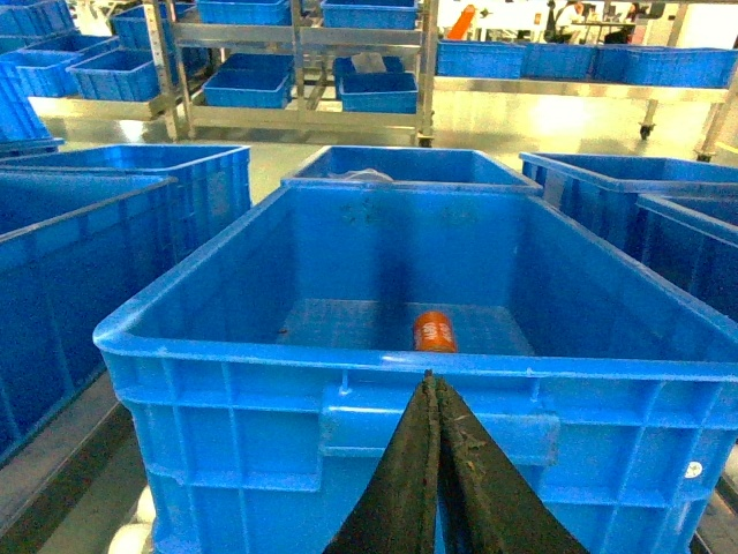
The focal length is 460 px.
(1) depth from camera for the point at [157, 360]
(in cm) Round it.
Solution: roughly 20 centimetres
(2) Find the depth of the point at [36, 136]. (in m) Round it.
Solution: roughly 0.97 metres
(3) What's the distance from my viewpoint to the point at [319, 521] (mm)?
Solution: roughly 242 millimetres
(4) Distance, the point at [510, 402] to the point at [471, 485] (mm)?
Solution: roughly 140 millimetres
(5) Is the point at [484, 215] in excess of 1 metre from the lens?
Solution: no
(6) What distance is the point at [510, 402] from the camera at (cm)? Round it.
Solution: roughly 20 centimetres
